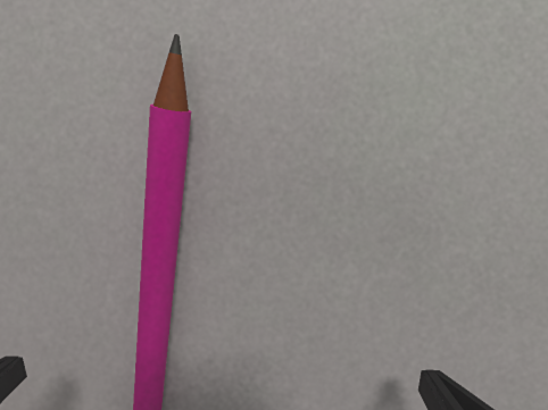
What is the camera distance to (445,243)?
3.47 inches

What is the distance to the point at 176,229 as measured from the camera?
3.67 inches

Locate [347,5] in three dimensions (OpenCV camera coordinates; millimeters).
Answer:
(17, -45, 75)

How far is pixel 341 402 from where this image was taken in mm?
111

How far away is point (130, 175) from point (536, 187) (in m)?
0.109

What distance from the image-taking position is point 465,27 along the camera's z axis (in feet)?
0.237

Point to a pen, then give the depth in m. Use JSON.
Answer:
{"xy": [160, 235], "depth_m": 0.090}

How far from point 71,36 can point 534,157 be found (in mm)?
121

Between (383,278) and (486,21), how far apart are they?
0.067 meters

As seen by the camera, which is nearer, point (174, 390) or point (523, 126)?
point (523, 126)

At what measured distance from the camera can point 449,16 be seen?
2.84 inches

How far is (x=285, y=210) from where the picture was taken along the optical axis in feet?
0.303

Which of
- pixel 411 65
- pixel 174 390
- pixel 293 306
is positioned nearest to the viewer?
pixel 411 65

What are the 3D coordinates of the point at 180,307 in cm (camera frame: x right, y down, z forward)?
(-3.2, 3.5, 10.9)

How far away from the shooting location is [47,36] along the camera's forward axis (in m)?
0.088

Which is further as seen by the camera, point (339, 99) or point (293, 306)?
point (293, 306)

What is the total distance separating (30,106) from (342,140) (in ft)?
0.297

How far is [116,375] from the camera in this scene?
0.125 m
